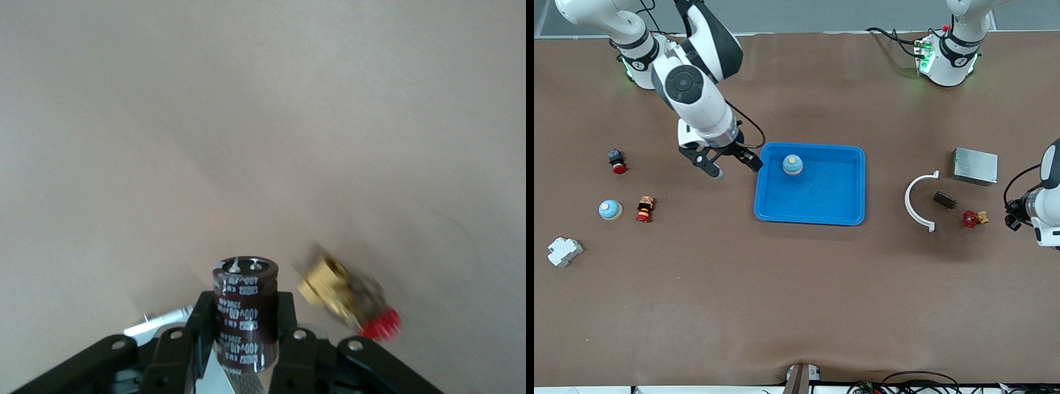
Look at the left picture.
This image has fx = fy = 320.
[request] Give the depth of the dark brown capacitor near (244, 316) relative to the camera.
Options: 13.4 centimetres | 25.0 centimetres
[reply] 13.4 centimetres
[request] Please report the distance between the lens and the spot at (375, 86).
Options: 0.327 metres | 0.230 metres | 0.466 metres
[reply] 0.230 metres
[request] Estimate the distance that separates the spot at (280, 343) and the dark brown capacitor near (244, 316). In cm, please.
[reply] 1.8 centimetres
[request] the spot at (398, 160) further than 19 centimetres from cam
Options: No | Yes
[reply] Yes
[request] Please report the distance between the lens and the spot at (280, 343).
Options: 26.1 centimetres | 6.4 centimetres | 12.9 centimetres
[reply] 12.9 centimetres
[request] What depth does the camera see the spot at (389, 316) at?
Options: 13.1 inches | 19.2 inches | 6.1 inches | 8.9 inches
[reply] 8.9 inches
